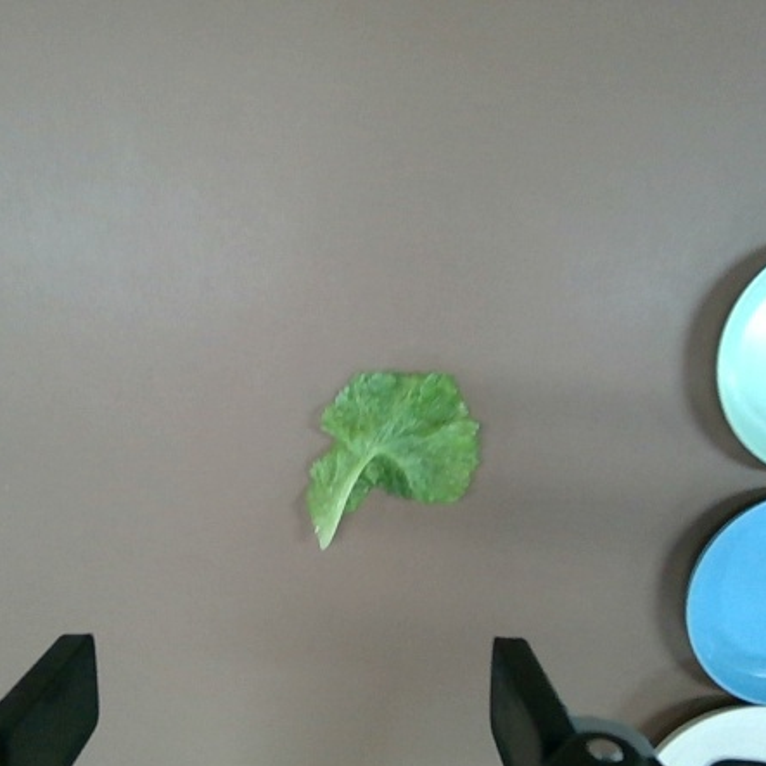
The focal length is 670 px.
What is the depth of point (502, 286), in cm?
55.0
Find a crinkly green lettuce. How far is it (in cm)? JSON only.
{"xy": [402, 427], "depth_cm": 55.0}
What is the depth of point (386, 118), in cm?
52.5
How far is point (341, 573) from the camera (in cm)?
58.8
